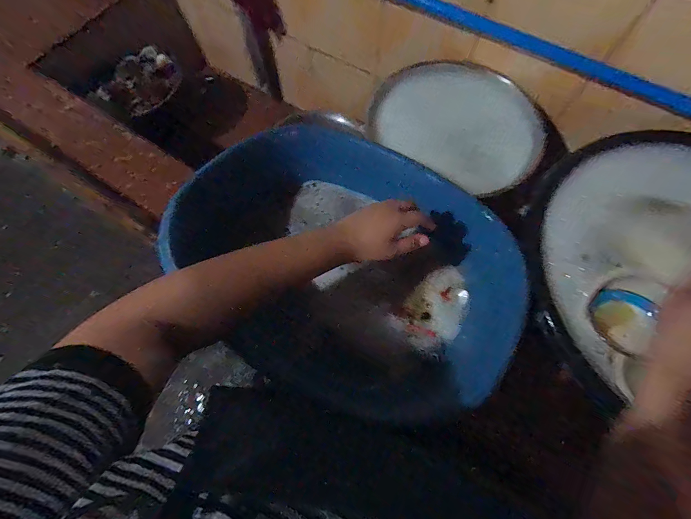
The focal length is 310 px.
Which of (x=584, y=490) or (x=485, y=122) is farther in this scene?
(x=485, y=122)

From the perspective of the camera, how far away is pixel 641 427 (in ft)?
0.898

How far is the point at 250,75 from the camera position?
3.140 feet

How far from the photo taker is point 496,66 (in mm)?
601

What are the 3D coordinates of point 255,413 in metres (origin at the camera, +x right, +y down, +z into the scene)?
(-0.107, 0.182, 0.370)

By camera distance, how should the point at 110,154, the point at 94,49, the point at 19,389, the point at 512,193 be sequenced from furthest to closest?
the point at 94,49 > the point at 110,154 > the point at 512,193 > the point at 19,389

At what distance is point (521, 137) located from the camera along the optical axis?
55.3 cm

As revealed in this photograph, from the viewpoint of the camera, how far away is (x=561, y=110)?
1.943 ft

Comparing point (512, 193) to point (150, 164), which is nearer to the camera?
point (512, 193)

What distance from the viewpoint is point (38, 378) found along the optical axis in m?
0.198

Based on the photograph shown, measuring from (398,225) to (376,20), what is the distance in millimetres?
697

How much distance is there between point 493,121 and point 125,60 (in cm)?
95.0

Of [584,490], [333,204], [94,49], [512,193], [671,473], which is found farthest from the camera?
[94,49]

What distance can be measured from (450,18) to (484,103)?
163 mm

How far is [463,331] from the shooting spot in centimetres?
46.3

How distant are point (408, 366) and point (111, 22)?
3.823 ft

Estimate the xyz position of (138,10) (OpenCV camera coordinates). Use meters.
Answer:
(-0.603, -0.726, 0.911)

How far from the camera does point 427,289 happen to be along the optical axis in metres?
0.504

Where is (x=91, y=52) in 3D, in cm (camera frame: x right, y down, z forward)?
(-67.4, -54.8, 82.7)

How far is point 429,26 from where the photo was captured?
79.8 centimetres

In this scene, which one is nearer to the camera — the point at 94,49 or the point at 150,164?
the point at 150,164

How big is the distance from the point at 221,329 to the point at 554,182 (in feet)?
1.665

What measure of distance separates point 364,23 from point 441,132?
450 millimetres
